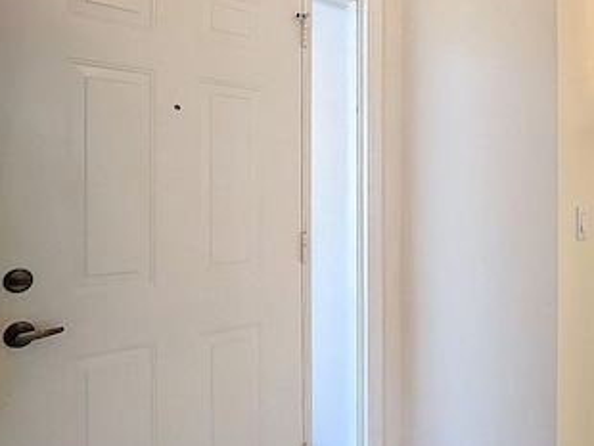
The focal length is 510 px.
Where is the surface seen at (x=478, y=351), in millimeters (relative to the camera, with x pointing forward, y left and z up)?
(1929, -725, -506)

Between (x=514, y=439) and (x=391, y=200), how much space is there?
1061 mm

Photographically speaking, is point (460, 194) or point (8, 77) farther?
point (460, 194)

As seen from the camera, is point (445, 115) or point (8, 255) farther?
point (445, 115)

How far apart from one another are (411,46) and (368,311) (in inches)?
46.1

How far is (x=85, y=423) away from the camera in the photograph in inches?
65.2

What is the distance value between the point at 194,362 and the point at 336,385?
2.40 ft

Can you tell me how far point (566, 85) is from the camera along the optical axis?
1598 millimetres

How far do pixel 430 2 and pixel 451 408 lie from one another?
5.61 ft

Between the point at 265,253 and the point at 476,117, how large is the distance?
96 centimetres

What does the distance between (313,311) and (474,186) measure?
85 cm

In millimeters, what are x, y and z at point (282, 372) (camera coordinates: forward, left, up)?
(1983, 28, -554)

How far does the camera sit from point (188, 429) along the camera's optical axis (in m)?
1.81

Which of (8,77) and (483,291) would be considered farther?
(483,291)

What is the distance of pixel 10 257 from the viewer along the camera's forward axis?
1527 mm

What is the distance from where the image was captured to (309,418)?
2.05m

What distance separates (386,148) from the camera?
218 cm

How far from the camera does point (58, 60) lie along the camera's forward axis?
5.08ft

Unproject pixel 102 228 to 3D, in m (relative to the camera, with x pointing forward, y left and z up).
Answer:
(1.64, 0.54, -0.01)

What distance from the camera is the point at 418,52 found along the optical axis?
212cm

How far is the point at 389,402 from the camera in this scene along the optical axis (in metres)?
2.26
